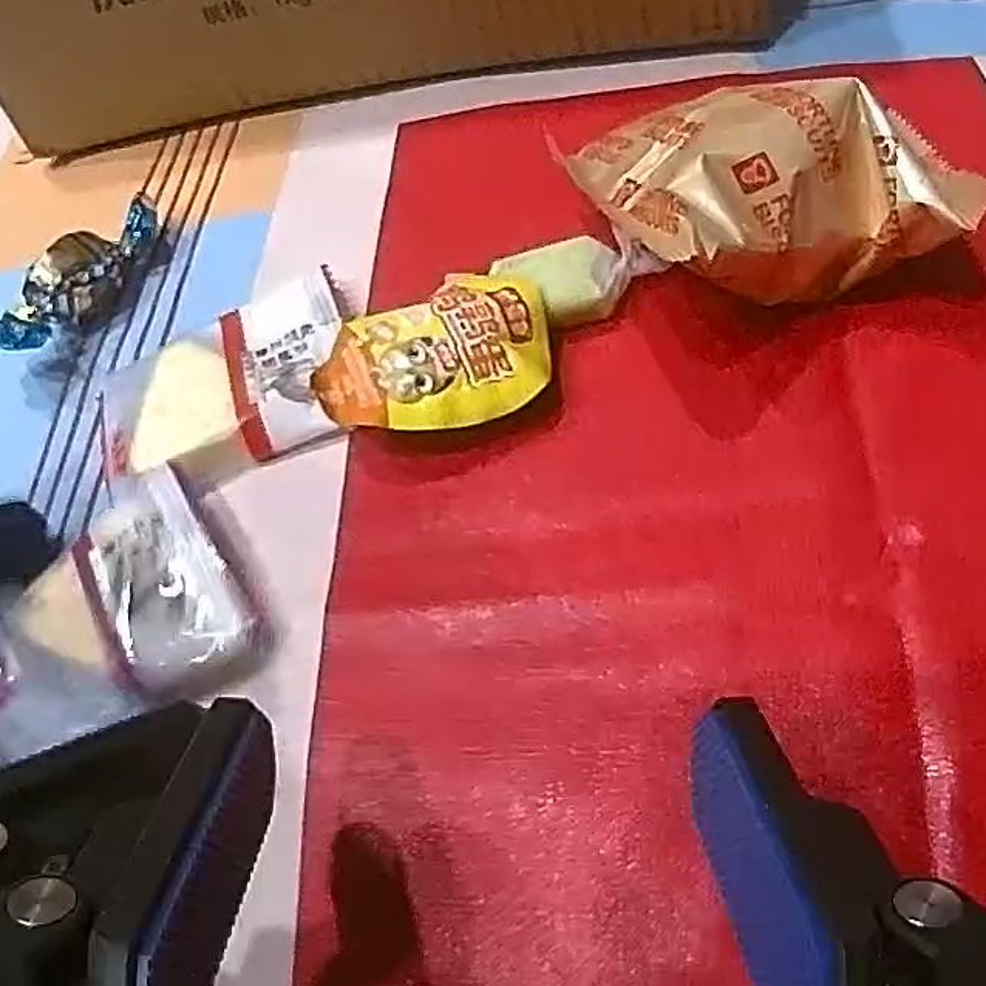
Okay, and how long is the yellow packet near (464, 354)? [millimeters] 44mm.
